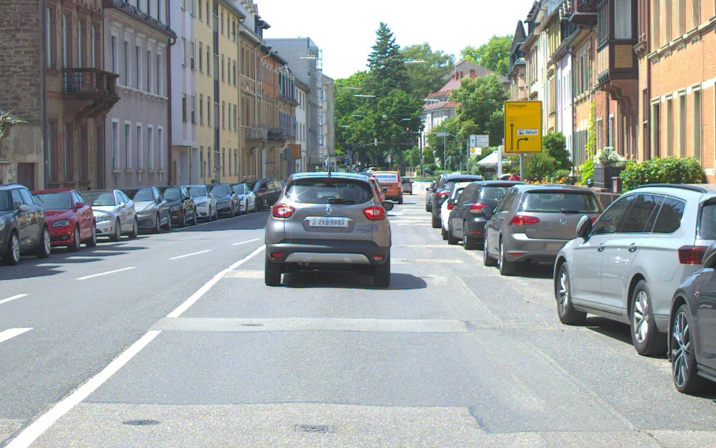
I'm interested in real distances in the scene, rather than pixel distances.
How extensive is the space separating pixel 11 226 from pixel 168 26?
129 feet

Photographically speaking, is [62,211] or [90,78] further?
[90,78]

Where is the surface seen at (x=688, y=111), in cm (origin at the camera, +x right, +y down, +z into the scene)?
(864, -291, 3973)

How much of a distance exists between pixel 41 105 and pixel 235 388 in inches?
1531

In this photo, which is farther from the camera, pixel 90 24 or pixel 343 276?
pixel 90 24

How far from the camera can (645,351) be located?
43.2 feet

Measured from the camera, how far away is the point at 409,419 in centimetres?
936

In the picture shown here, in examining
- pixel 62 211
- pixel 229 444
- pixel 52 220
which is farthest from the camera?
pixel 62 211

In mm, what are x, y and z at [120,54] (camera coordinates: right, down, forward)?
(-9012, -6396, 57427)

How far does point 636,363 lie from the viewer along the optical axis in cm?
1226

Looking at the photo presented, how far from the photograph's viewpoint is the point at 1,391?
10.6 metres

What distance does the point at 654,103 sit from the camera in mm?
47078

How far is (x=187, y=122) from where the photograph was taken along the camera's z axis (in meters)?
71.0

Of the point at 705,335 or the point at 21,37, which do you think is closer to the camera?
the point at 705,335

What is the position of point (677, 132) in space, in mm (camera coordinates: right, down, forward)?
(8785, -2511, 41805)

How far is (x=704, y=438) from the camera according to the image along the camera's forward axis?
878 centimetres

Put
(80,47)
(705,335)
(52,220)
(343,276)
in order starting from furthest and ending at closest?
(80,47), (52,220), (343,276), (705,335)

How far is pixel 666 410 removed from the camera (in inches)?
384

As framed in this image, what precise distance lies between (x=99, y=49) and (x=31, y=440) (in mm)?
46881

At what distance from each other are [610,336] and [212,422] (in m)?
6.03

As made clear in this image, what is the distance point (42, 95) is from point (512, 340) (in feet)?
119

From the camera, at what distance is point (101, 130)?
54.4 meters

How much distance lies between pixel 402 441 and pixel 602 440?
3.79 feet
